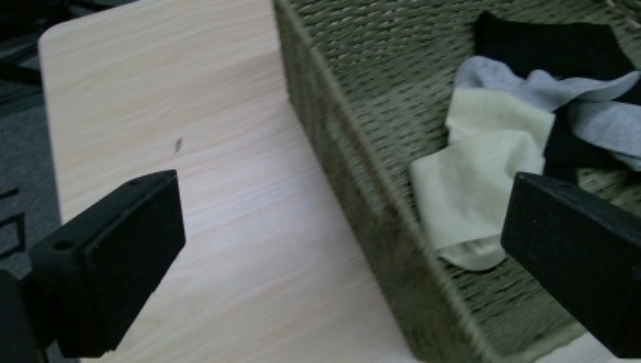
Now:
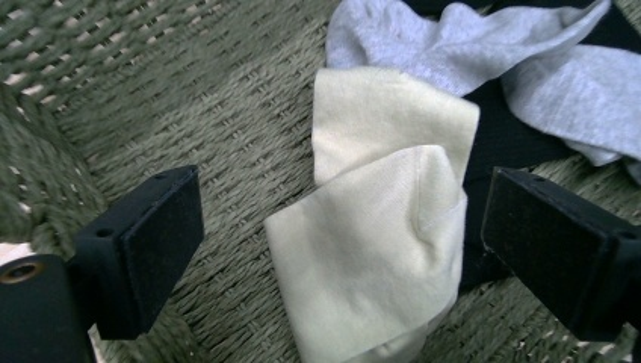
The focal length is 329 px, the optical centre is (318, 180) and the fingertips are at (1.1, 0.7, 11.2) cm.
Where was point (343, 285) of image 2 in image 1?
[460, 200]
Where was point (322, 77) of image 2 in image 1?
[458, 90]
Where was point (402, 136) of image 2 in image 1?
[504, 127]
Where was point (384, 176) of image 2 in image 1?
[493, 142]
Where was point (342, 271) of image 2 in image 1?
[461, 191]
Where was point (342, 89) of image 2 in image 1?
[469, 97]
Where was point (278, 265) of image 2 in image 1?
[417, 187]
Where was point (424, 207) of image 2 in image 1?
[515, 162]
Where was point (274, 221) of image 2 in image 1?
[417, 163]
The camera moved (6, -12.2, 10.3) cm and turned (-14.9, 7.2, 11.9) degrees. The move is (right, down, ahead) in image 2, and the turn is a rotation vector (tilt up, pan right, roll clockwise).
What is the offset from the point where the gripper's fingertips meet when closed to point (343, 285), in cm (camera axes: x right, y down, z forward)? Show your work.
Same point in image 1: (460, 200)
Lens distortion: small
Corrected for the turn = (460, 200) rotated by (14.9, -7.2, -11.9) degrees = (409, 90)
Parallax in y = 90 - 285 = -195 px
Pixels from centre = 90 - 180 = -90 px
Depth = (focal length × move down - pixels from centre × move ahead) / parallax = (329 × (-12.2) - (-90) × 10.3) / (-195) = (-4013.8 - (-927)) / (-195) = -3086.8 / (-195) = 15.8 cm
Right of the camera = (x - centre x) × depth / focal length = (343 - 318) × 15.8 / 329 = 1.2 cm
Down from the camera = (y - centre y) × depth / focal length = (285 - 180) × 15.8 / 329 = 5.0 cm
From the fingertips = (right, down, depth) - fingertips = (1.2, 5.0, 15.8) - (1.1, 0.7, 11.2) = (0.1, 4.3, 4.6) cm
Between the fingers? no
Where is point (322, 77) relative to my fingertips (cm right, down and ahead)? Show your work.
Same point in image 1: (458, 90)
Lens distortion: small
Corrected for the turn = (458, 90) rotated by (14.9, -7.2, -11.9) degrees = (393, -31)
Parallax in y = -31 - 77 = -108 px
Pixels from centre = -31 - 180 = -211 px
Depth = (focal length × move down - pixels from centre × move ahead) / parallax = (329 × (-12.2) - (-211) × 10.3) / (-108) = (-4013.8 - (-2173.3)) / (-108) = -1840.5 / (-108) = 17.0 cm
Right of the camera = (x - centre x) × depth / focal length = (322 - 318) × 17.0 / 329 = 0.2 cm
Down from the camera = (y - centre y) × depth / focal length = (77 - 180) × 17.0 / 329 = -5.3 cm
From the fingertips = (right, down, depth) - fingertips = (0.2, -5.3, 17.0) - (1.1, 0.7, 11.2) = (-0.9, -6.0, 5.8) cm
Between the fingers? no
